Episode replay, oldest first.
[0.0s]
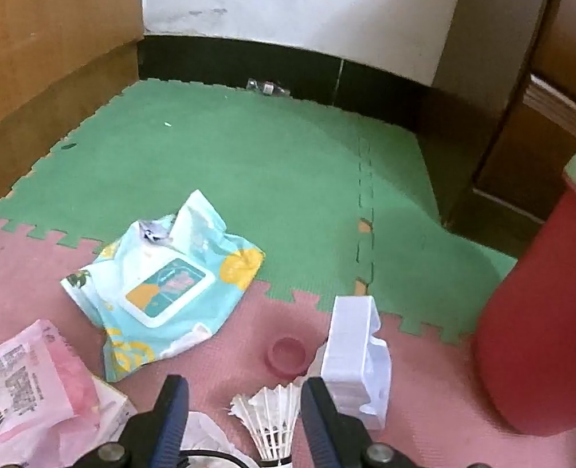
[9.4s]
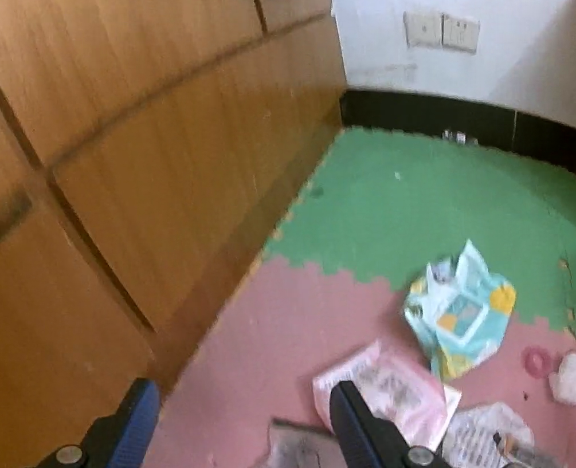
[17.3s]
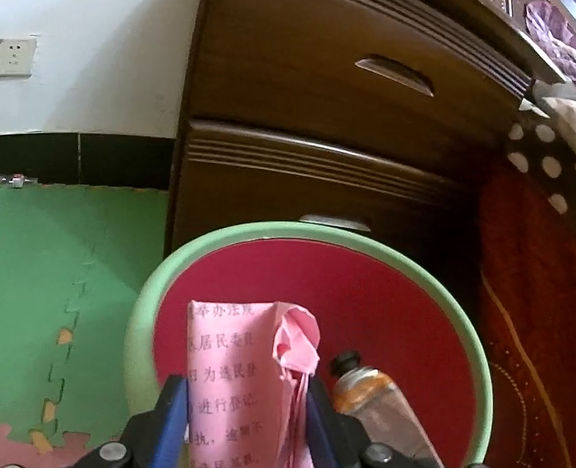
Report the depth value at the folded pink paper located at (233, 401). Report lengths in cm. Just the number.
11
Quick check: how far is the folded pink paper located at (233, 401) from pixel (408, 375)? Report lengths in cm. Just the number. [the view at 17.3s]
22
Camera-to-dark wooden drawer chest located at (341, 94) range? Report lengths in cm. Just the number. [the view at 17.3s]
33
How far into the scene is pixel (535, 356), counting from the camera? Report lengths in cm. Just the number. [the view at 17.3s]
33
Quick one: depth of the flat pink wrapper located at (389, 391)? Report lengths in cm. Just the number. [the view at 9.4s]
30
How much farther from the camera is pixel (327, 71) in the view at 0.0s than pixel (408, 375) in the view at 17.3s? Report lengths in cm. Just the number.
45
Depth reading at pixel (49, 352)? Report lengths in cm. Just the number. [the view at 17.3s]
36
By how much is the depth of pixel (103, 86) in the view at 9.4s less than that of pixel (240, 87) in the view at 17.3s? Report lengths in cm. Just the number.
5
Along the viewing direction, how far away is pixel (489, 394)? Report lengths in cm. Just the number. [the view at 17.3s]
20
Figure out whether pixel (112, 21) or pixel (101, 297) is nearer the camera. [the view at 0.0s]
pixel (101, 297)
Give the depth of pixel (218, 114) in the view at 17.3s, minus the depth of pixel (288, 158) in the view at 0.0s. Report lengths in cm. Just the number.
-26
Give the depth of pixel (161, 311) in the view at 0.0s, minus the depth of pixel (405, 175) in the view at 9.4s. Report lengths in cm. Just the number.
-42
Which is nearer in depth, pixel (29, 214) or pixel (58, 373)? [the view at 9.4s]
pixel (29, 214)
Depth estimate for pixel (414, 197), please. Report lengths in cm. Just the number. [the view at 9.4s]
67
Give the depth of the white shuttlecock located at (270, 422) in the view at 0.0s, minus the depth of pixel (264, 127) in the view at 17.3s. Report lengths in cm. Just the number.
-10
